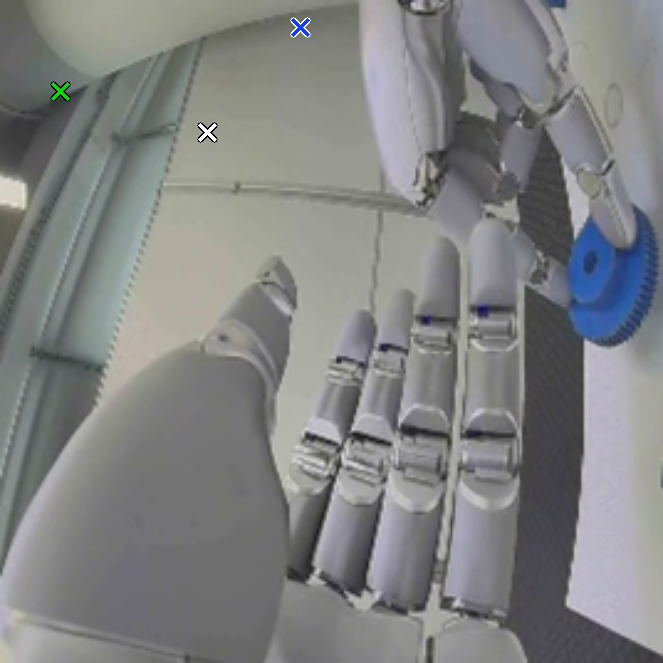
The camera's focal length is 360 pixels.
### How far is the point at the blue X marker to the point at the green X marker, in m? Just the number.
1.35

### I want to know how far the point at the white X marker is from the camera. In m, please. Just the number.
1.43

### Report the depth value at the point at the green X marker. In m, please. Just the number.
1.41

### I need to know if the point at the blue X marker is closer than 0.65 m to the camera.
no

